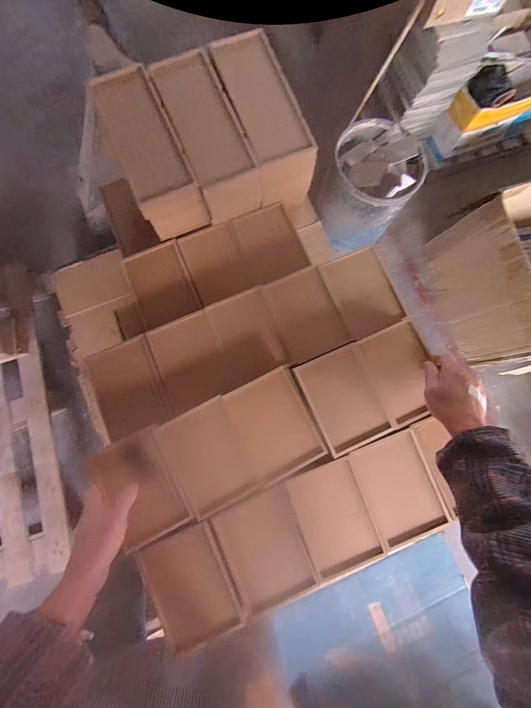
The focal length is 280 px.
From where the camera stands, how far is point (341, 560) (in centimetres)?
42.2

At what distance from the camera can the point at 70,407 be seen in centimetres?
118.7

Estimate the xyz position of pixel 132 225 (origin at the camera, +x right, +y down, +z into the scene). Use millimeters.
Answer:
(-310, -301, 651)

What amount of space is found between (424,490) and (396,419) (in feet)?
0.40

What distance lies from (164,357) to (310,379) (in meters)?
0.27

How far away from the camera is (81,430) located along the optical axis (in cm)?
125.3

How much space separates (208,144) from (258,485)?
1.822ft

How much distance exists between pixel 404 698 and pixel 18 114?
307.7 cm

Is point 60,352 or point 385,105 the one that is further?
point 60,352

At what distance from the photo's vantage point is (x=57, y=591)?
301 mm

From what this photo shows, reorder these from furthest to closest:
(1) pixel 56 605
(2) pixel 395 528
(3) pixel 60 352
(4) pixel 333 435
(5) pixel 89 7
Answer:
(3) pixel 60 352
(5) pixel 89 7
(4) pixel 333 435
(2) pixel 395 528
(1) pixel 56 605

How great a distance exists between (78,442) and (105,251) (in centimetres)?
84.0

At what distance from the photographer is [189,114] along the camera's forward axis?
1.524ft

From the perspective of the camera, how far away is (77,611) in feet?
0.98

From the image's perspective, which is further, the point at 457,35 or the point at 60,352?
the point at 60,352

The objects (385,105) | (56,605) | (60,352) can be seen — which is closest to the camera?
(56,605)

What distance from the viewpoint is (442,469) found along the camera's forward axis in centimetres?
38.0

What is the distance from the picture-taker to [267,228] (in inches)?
21.45

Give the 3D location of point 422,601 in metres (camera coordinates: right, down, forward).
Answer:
(0.535, 0.842, 0.947)

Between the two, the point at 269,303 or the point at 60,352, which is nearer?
the point at 269,303

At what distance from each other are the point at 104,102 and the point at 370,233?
0.88m

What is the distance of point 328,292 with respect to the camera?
1.678 ft

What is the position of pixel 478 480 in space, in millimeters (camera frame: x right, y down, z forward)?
(241, 143, 316)
